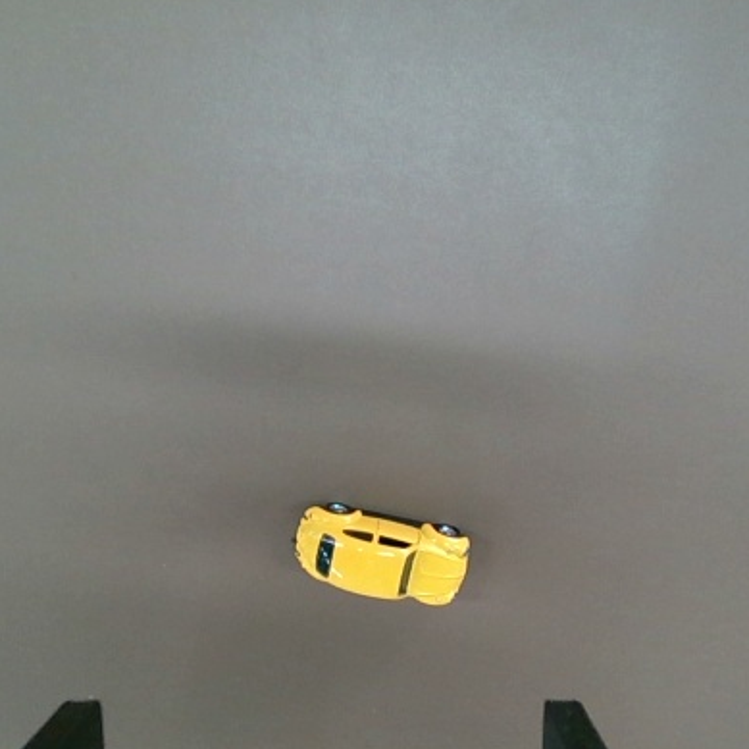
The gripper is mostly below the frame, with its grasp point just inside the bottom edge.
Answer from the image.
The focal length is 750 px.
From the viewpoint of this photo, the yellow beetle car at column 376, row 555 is 17.0 inches away.
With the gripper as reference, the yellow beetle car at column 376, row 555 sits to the right.
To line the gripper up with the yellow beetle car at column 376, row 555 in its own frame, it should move 0.5 inches right and 1.2 inches down.
